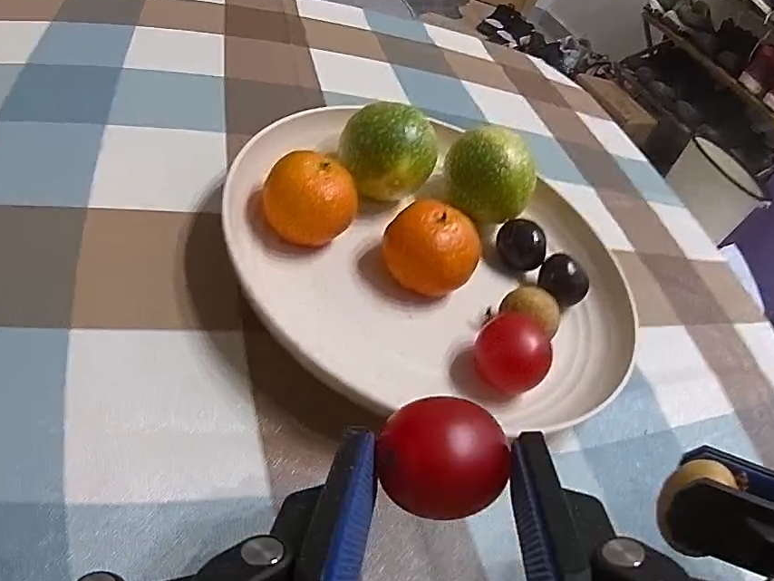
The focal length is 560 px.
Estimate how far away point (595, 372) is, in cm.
29.6
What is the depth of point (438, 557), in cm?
20.9
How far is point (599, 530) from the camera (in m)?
0.088
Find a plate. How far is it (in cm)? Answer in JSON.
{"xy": [385, 344], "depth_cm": 26.7}
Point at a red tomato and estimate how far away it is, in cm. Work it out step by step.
Position in the image: (440, 451)
Edge pixels: (442, 397), (442, 518)
Apparent span = 518 − 397 = 121 px
True span ≈ 2.9 cm
Depth = focal length × true span / apparent span = 560 × 2.9 / 121 = 13.4 cm
